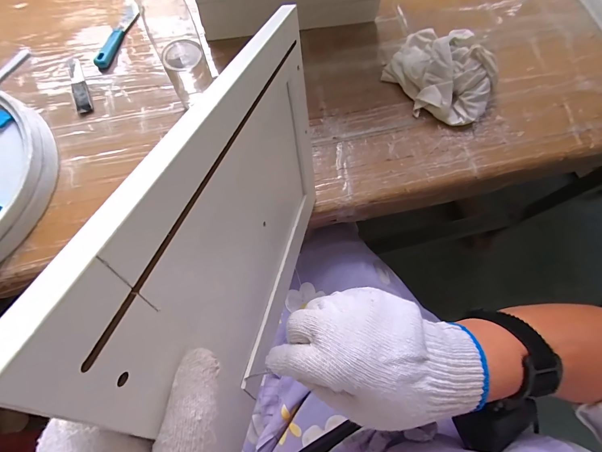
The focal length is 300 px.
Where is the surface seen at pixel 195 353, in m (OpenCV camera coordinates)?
(-0.050, 0.060, 0.140)

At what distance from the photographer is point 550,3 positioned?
582 mm

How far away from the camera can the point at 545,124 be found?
18.94 inches

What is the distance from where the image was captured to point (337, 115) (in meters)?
0.460

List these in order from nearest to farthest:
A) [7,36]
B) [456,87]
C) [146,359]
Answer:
[146,359], [456,87], [7,36]

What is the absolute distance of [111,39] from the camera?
48.6cm

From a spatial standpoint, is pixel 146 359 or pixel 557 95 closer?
pixel 146 359

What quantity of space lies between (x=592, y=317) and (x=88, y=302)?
349 millimetres

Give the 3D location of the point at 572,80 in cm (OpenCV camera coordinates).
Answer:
(46.6, -24.9, 51.1)

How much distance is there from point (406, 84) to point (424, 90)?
2.8 centimetres

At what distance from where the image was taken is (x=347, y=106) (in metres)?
0.466

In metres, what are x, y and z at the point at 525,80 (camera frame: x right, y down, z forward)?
(0.377, -0.244, 0.500)

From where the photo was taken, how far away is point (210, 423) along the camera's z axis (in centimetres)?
13.1

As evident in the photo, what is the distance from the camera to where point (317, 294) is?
464mm

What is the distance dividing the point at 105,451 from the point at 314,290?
0.367m

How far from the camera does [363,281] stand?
18.10 inches

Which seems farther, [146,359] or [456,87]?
[456,87]

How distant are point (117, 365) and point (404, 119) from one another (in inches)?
18.76

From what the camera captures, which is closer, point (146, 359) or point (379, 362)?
point (146, 359)

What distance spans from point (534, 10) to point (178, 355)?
2.686 feet

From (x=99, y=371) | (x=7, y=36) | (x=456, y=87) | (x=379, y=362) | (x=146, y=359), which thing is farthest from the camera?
(x=7, y=36)

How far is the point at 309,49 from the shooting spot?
0.514m

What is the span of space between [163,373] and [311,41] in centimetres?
55.3
